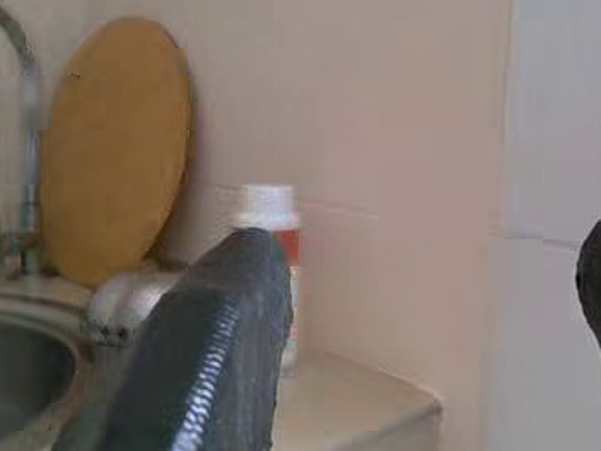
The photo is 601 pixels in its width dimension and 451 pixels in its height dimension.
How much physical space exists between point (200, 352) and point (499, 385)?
399 mm

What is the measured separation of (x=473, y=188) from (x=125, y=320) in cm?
30.2

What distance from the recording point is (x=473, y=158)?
43.6cm

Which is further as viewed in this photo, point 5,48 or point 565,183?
point 5,48

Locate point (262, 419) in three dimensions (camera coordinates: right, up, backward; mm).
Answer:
(-4, -22, -79)

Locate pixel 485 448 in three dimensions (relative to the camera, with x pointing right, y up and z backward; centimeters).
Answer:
(12.0, -14.4, -44.0)

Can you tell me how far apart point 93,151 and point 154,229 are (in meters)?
0.144

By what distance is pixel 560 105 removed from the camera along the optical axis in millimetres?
386

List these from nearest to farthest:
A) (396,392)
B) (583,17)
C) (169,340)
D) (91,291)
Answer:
(169,340)
(583,17)
(396,392)
(91,291)

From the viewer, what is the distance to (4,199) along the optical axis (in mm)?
810

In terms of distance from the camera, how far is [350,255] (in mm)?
523

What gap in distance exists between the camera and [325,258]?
0.542m

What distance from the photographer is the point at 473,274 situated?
441 mm

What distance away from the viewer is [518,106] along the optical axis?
0.409 metres

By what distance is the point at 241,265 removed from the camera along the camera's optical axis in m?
0.083

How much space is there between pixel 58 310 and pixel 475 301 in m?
0.391

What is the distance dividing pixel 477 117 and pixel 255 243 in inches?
14.50

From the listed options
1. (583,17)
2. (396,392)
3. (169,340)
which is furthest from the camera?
(396,392)

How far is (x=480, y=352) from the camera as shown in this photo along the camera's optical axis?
1.445 feet

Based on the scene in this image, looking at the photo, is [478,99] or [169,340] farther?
[478,99]

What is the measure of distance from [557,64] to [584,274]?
1.057 feet

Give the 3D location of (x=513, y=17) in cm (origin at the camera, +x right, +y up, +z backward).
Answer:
(13.0, 12.7, -40.8)

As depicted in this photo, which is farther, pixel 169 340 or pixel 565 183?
pixel 565 183
